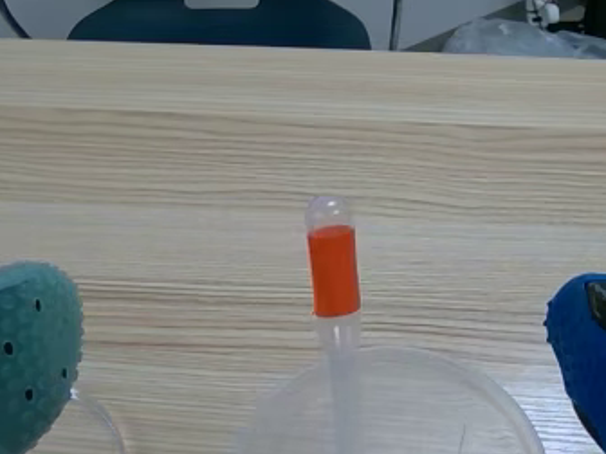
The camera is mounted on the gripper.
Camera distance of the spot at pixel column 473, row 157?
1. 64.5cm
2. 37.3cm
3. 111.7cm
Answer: 2.
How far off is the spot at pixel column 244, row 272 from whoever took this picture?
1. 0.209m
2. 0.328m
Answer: 2.
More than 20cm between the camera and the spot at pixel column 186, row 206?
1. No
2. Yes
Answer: 2.
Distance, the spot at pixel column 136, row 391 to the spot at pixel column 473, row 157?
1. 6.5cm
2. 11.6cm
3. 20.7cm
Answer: 3.
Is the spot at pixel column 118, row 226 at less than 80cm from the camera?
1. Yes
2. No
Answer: 1.
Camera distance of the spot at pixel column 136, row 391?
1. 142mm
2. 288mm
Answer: 2.
